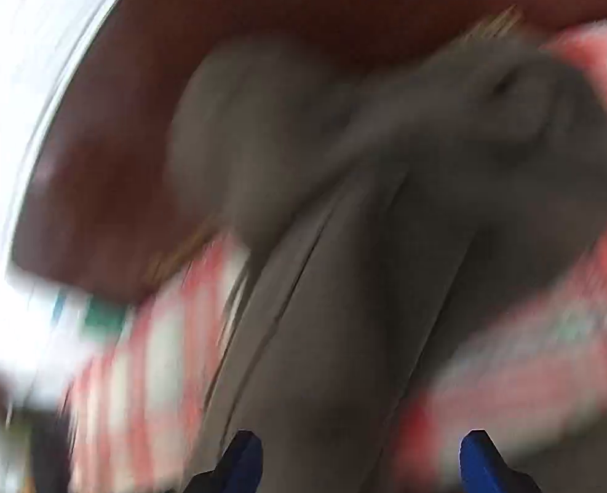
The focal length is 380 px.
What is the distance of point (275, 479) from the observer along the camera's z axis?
0.451 feet

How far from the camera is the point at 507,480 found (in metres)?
0.07

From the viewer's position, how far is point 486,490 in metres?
0.07

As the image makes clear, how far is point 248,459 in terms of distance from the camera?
9.4cm
